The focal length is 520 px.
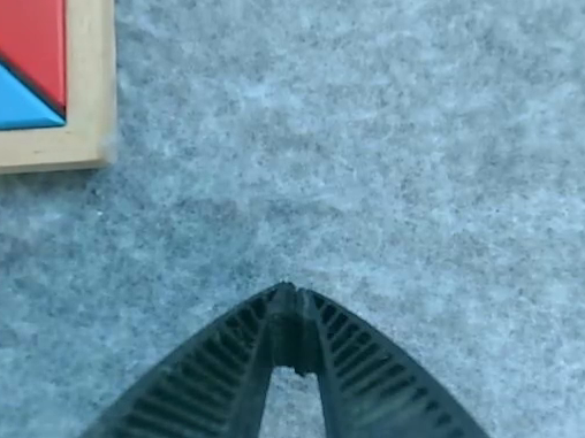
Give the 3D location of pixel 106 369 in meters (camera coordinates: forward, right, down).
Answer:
(0.131, -0.045, 0.036)

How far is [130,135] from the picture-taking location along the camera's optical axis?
13.7 centimetres

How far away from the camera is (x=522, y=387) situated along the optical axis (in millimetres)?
126

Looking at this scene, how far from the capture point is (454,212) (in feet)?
0.430

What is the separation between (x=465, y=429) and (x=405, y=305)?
50 mm

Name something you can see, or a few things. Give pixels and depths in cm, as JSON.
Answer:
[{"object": "tray", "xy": [86, 148], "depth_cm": 13.0}]

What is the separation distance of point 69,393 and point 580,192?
137 mm

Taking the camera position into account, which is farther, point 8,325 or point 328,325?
point 8,325

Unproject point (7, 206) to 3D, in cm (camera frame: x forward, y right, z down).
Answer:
(13.7, -7.2, -0.3)

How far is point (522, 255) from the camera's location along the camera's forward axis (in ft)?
0.424

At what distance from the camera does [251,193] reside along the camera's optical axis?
5.28 inches

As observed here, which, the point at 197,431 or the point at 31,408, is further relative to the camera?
the point at 31,408

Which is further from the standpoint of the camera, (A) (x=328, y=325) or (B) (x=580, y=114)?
(B) (x=580, y=114)

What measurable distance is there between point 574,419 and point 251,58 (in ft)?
0.401

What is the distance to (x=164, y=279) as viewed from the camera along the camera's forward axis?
133mm

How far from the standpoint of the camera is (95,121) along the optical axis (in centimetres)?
13.1

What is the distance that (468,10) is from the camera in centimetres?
13.7

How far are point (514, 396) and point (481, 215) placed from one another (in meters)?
0.045
